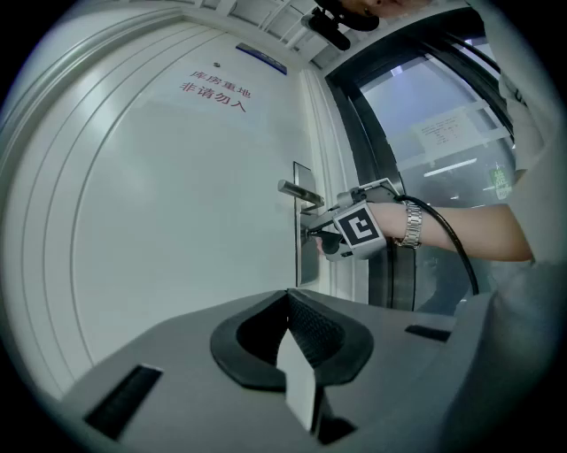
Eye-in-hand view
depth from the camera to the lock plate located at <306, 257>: 32.1 cm
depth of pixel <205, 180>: 21.7 cm
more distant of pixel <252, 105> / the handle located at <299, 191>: pixel <252, 105>
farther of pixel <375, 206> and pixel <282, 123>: pixel <282, 123>
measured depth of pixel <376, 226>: 14.4 cm
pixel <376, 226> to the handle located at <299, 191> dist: 15.5 cm
